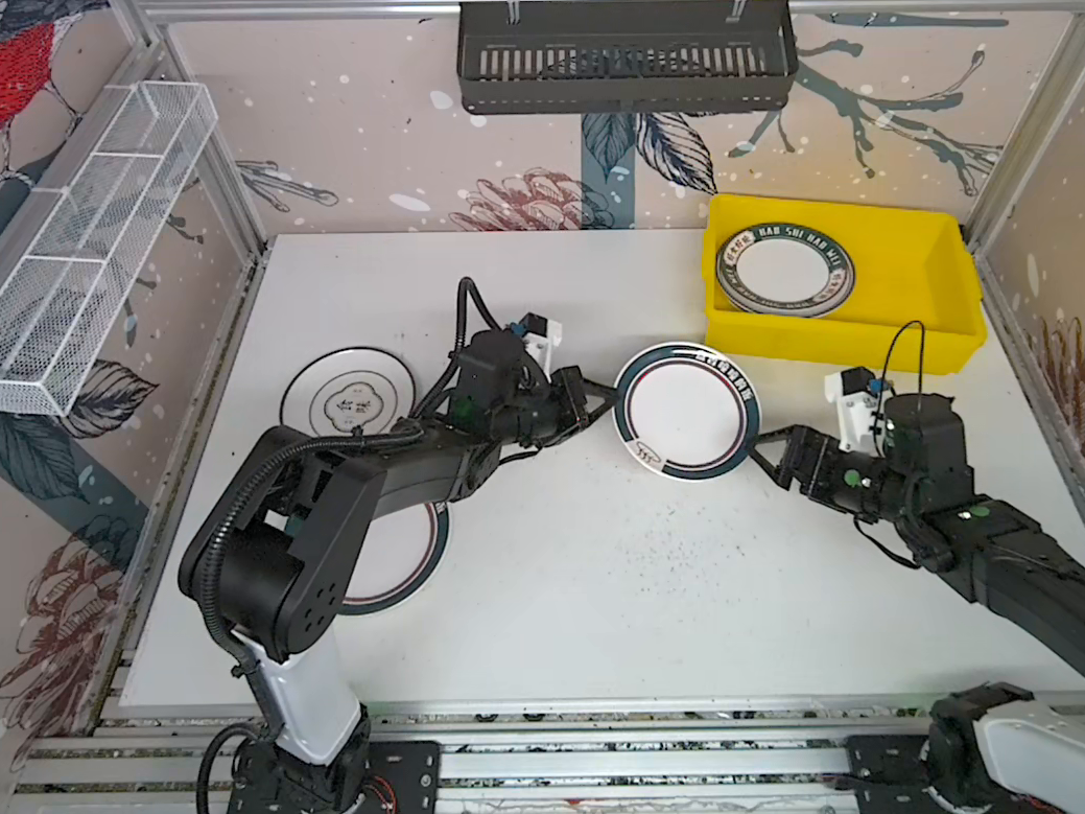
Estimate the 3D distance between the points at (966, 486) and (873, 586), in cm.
26.5
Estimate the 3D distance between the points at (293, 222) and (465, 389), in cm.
66.7
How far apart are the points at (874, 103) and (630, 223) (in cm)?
41.6
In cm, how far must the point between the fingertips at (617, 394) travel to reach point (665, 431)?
7.3
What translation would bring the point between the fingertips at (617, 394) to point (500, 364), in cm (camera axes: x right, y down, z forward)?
-12.5, -5.0, -16.4
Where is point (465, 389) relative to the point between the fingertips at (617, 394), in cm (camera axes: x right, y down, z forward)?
-16.1, -2.5, -15.8
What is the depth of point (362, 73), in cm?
106.3
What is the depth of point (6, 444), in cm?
75.8
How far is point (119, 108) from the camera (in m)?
0.89
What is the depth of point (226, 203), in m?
1.21
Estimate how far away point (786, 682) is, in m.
0.81
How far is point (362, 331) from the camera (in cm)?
113.0
